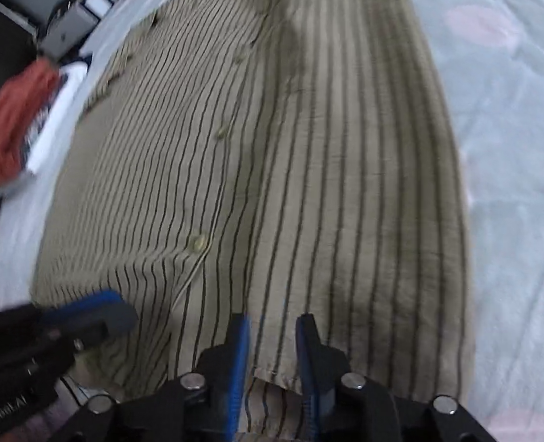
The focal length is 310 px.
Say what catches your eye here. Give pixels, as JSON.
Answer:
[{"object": "red garment", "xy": [10, 124]}]

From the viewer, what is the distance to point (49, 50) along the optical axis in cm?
119.7

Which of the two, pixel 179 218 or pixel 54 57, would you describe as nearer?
pixel 179 218

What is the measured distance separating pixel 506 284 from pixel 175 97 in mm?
348

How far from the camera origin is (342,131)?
7.39 inches

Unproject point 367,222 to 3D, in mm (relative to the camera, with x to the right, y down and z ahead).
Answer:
(51, 1, 160)

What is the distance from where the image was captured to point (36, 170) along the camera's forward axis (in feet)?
1.629

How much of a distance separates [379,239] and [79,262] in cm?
30.3

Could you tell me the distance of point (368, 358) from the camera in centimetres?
13.4

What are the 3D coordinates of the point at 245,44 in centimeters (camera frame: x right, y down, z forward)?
(-2.9, -19.3, 29.6)

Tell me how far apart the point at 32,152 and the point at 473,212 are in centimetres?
72.0

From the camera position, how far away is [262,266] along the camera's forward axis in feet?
0.563

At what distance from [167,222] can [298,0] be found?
0.257 metres

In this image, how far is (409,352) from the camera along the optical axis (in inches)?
4.84

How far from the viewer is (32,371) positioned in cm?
11.1

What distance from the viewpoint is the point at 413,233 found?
0.472 feet

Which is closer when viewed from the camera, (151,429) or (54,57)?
(151,429)

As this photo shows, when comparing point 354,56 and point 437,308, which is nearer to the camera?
point 437,308
